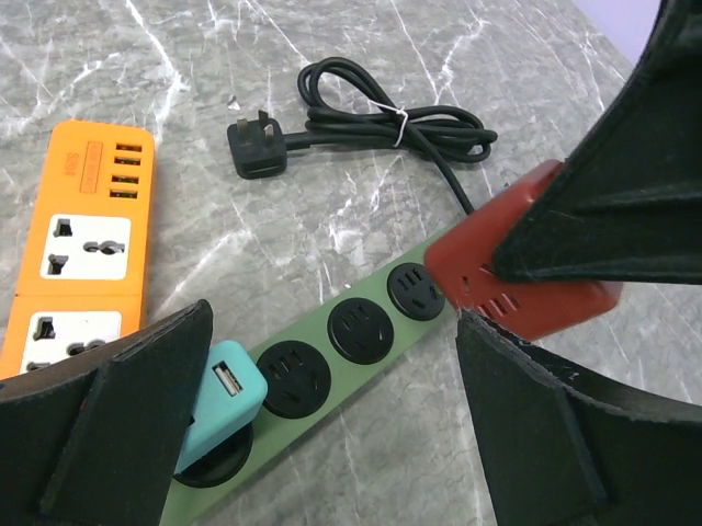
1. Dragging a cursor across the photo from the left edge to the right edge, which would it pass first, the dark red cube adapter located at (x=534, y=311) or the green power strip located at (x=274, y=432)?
the green power strip
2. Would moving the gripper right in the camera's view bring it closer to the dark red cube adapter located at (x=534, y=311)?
yes
